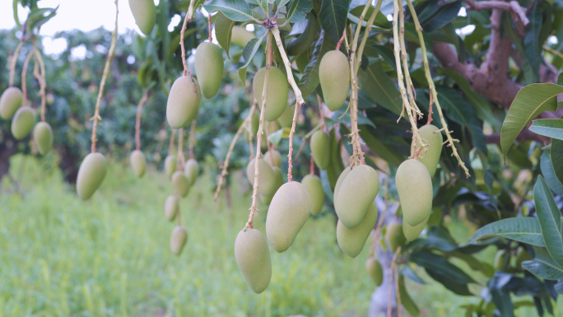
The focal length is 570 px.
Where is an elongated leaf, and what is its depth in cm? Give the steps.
Pixel: (549, 219)
Edge pixels: (538, 176), (560, 264)
Span in pixels = √((560 - 538)² + (264 - 176)²) = 91 px
Real span ≈ 15.8 cm
Distance from the camera = focal length · real span / span in pixels = 570 · 15.8 / 91 = 99.0 cm
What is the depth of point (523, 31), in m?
1.364
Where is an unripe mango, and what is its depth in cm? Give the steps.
Pixel: (287, 215)
Edge pixels: (275, 249), (298, 182)
Span in pixels = √((298 - 275)² + (249 - 182)²) = 71 px
Real span ≈ 10.4 cm
Distance from the camera = focal length · real span / span in pixels = 570 · 10.4 / 71 = 83.5 cm
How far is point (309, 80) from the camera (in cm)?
96.9
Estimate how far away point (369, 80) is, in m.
1.159
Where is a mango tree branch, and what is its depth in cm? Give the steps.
Pixel: (260, 134)
Edge pixels: (250, 226), (270, 32)
Span in pixels = √((270 - 250)² + (226 - 32)²) = 195 px
Real span ≈ 27.0 cm
Distance from the camera = focal length · real span / span in pixels = 570 · 27.0 / 195 = 78.9 cm
